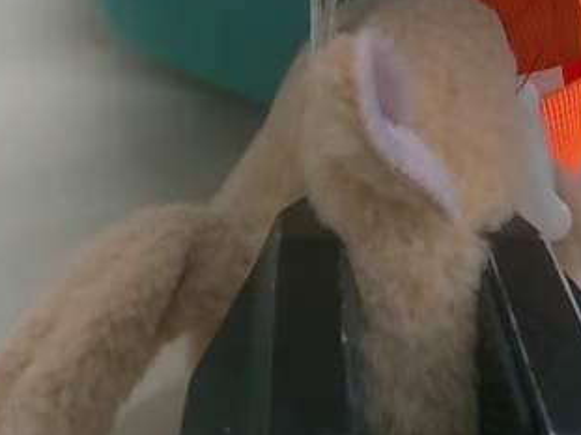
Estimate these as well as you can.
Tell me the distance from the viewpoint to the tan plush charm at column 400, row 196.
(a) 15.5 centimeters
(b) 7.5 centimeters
b
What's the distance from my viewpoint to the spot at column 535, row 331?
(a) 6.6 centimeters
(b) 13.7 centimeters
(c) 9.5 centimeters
a
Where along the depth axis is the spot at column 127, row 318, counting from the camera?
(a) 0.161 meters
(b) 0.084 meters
b
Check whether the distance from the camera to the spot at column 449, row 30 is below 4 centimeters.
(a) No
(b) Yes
a
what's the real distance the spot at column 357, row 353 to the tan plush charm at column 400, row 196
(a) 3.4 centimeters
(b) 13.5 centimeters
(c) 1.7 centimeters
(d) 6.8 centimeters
c
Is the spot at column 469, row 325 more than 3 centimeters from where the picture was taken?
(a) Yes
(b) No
a
